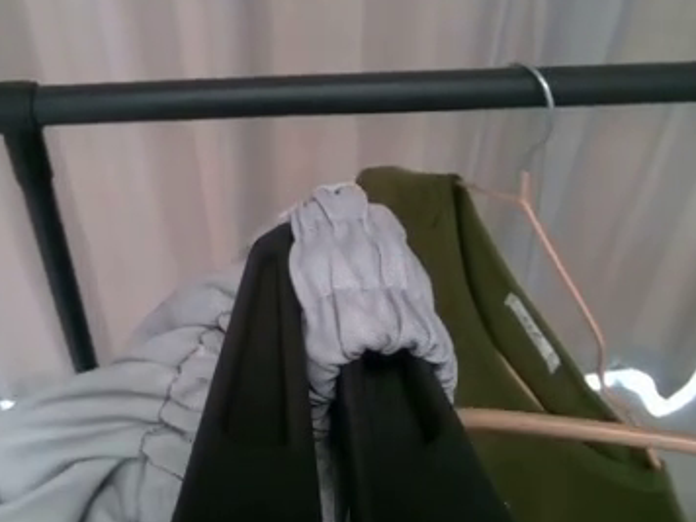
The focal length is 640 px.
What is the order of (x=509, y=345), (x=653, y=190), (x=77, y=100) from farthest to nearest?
(x=653, y=190), (x=509, y=345), (x=77, y=100)

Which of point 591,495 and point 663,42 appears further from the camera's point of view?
point 663,42

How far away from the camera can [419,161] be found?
1.214 metres

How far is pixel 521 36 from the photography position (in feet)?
3.507

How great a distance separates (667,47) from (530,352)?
0.853 meters

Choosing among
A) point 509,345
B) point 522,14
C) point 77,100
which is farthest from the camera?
point 522,14

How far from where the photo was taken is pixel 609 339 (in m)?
1.634

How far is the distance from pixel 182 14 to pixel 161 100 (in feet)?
2.178

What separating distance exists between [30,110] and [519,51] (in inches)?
35.15

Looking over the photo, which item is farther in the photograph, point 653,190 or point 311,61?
point 653,190

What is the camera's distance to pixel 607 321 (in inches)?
62.31

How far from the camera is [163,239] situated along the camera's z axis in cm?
127.6

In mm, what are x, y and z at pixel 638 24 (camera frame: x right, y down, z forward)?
(459, -380, 1087)

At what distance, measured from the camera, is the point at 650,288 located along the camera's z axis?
1.507m

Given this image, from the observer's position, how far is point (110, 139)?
1118mm

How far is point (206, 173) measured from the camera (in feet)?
3.914

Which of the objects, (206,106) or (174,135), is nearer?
(206,106)

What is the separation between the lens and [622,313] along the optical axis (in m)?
1.560

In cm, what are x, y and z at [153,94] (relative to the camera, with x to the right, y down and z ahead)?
(-12.2, -10.4, 38.1)

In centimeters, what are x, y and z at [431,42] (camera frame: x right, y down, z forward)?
(13.1, -35.6, 105.9)

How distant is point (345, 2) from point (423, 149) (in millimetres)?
326

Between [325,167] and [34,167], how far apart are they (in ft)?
2.730

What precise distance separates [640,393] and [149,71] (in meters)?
1.421
